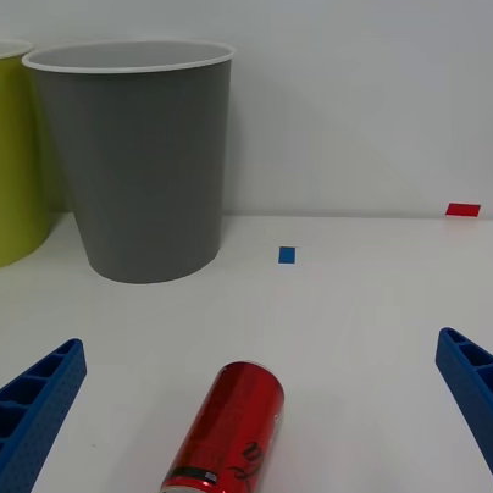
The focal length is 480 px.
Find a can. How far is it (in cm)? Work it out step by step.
Position in the image: (226, 452)
Edges: (184, 441), (262, 469)
Apparent size = √((262 - 184)² + (469 - 441)²) = 83 px
True size ≈ 5.0 cm
Depth = focal length · true size / apparent size = 480 · 5.0 / 83 = 28.9 cm
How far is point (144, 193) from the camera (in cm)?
45.9
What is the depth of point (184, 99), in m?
0.42
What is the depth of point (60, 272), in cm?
52.9
